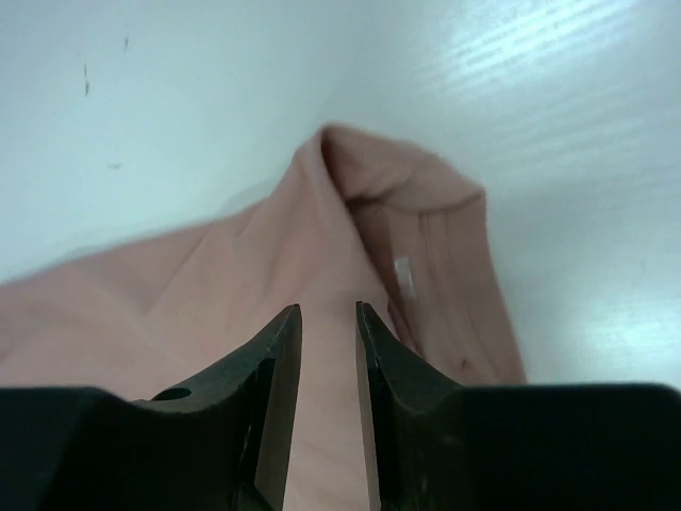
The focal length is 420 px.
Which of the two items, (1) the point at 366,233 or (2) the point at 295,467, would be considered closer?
(1) the point at 366,233

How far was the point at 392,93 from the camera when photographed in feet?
0.655

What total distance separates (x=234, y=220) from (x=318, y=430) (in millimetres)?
141

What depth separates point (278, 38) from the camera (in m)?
0.214

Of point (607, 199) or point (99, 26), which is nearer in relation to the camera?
point (607, 199)

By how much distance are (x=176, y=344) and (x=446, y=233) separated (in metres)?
0.204

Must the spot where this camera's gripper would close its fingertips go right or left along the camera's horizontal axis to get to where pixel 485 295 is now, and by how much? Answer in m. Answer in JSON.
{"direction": "right", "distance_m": 0.075}

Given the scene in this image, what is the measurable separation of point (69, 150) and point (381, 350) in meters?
0.295

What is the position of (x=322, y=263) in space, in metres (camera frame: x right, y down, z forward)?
(-0.010, 0.003, 0.219)

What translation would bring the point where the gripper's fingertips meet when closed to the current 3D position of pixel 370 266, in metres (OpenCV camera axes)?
(0.019, -0.015, 0.064)

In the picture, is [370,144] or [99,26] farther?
[99,26]

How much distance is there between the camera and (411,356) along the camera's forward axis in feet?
0.319

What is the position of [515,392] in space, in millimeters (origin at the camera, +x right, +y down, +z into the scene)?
(14, 11, 34)

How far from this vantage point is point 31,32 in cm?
27.6

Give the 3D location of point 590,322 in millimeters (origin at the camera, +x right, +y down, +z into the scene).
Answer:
(115, 30, 194)

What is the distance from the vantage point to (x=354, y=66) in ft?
0.666

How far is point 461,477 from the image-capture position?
0.034 m

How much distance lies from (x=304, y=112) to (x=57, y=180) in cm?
20.8

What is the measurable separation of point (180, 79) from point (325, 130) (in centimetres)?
10.6

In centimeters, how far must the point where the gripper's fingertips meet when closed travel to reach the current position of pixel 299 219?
8.3

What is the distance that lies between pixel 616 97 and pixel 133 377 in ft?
1.186

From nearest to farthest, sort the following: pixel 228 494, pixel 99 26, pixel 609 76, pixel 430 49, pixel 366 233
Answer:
pixel 228 494 < pixel 609 76 < pixel 430 49 < pixel 366 233 < pixel 99 26

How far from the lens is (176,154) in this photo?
0.258 meters

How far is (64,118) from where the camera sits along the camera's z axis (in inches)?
11.24

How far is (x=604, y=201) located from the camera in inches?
7.03

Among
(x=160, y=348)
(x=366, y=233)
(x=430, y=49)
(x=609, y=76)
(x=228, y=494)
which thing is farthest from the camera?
(x=160, y=348)

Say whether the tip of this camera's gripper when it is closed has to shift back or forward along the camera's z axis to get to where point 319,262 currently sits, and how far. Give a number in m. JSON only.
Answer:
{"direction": "forward", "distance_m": 0.071}
